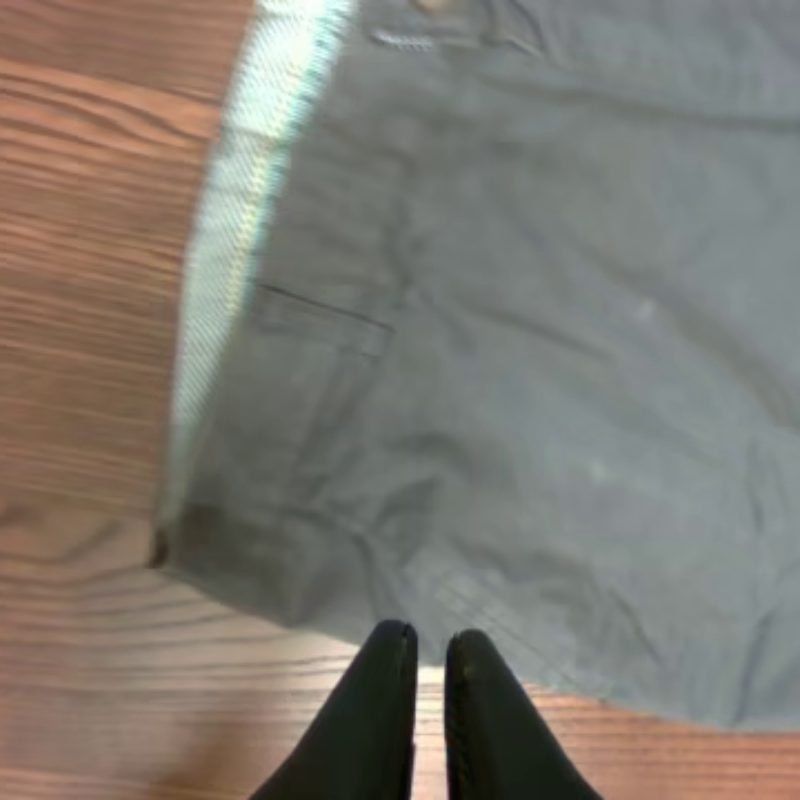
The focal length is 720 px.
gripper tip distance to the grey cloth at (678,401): 222 mm
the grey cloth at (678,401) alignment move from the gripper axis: right: 97 mm, down: 55 mm
